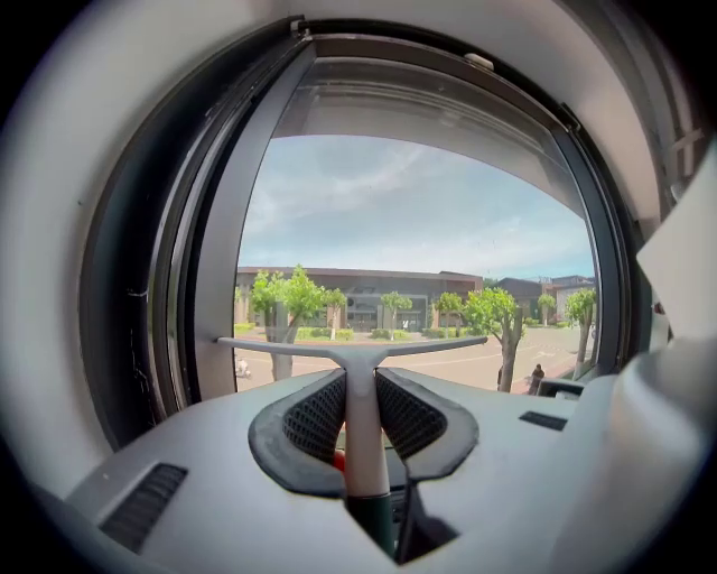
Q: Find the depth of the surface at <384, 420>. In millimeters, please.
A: 86 mm
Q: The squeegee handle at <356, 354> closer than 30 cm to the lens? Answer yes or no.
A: yes
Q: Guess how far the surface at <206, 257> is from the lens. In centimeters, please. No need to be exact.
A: 11 cm
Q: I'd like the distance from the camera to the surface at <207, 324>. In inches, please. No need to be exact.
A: 5 in
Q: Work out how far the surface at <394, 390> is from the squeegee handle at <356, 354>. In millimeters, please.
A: 36 mm
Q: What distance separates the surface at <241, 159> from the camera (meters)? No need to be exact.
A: 0.13 m
